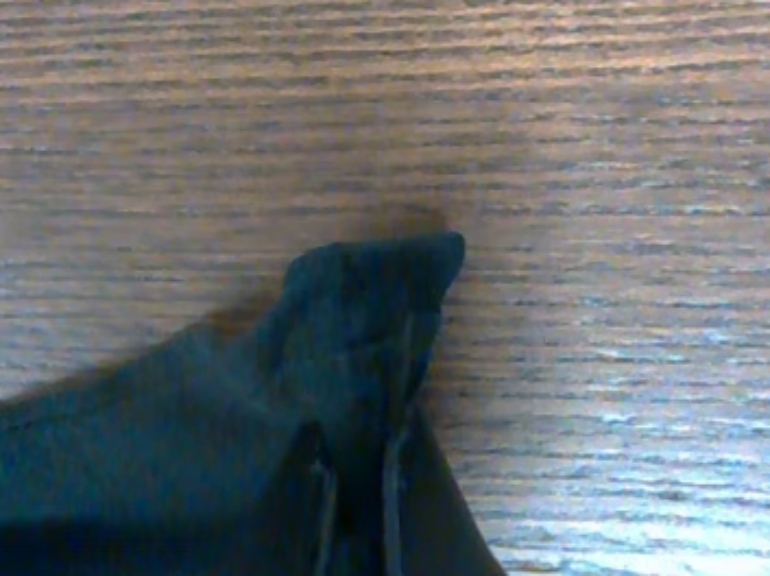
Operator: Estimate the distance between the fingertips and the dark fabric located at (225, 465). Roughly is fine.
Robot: 0.02 meters
